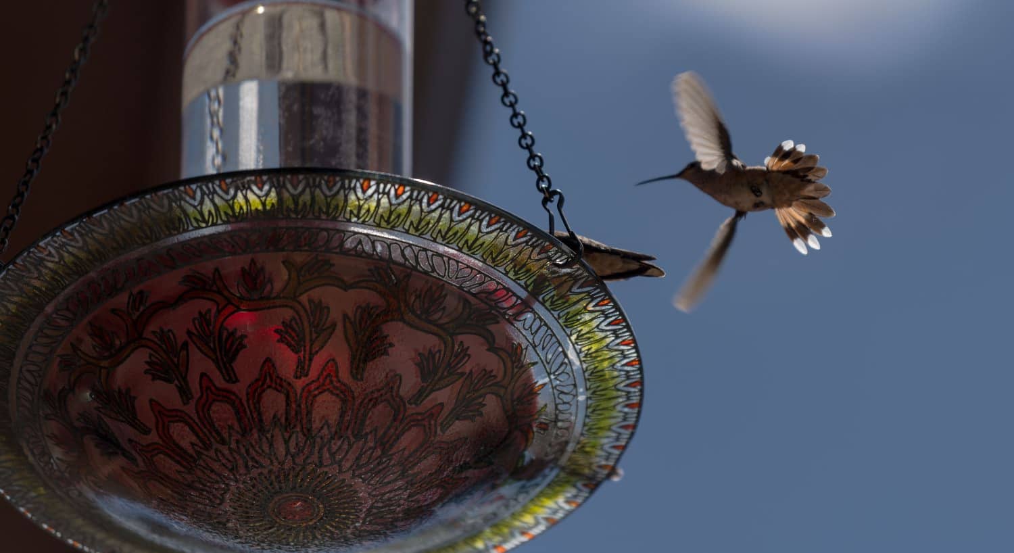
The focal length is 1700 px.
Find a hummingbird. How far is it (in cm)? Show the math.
Position in the image: (743, 182)
Opposite edges: (677, 75), (802, 253)
Size in pixels = √((802 - 677)² + (253 - 75)²) = 218 px
True size ≈ 7.5 cm
Distance from the camera = focal length · true size / size in pixels = 1700 · 7.5 / 218 = 58.5 cm
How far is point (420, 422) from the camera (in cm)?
48.6
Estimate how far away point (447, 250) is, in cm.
47.0
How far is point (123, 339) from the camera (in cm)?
47.4
